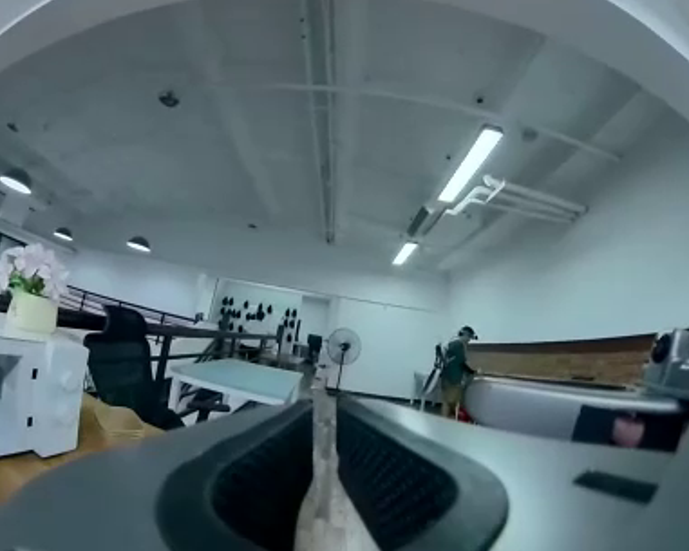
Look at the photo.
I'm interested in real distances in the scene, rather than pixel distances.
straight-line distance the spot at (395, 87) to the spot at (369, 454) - 2.67 metres
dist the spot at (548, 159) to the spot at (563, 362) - 2.05 metres
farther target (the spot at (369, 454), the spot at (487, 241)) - the spot at (487, 241)
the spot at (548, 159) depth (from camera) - 2.25 metres
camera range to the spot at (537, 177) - 2.52 metres
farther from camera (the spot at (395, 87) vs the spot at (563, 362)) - the spot at (563, 362)
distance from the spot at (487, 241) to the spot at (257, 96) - 3.64 metres
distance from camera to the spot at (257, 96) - 2.24 metres
